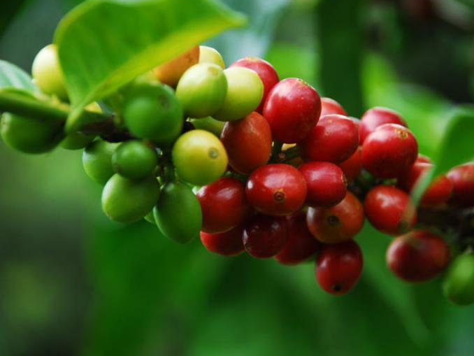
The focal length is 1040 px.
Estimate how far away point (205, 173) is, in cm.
23.0
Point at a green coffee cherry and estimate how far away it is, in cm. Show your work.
Position in the image: (152, 112)
Edges: (129, 88), (176, 137)
Apparent size = √((176 - 129)² + (137 - 88)²) = 68 px
True size ≈ 1.5 cm
Depth = focal length × true size / apparent size = 1040 × 1.5 / 68 = 22.9 cm
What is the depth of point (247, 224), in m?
0.259
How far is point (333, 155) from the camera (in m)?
0.255
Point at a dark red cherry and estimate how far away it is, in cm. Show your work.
Position in the image: (291, 110)
Edges: (286, 143), (296, 79)
Apparent size = √((296 - 286)² + (143 - 79)²) = 65 px
True size ≈ 1.5 cm
Depth = focal length × true size / apparent size = 1040 × 1.5 / 65 = 24.0 cm
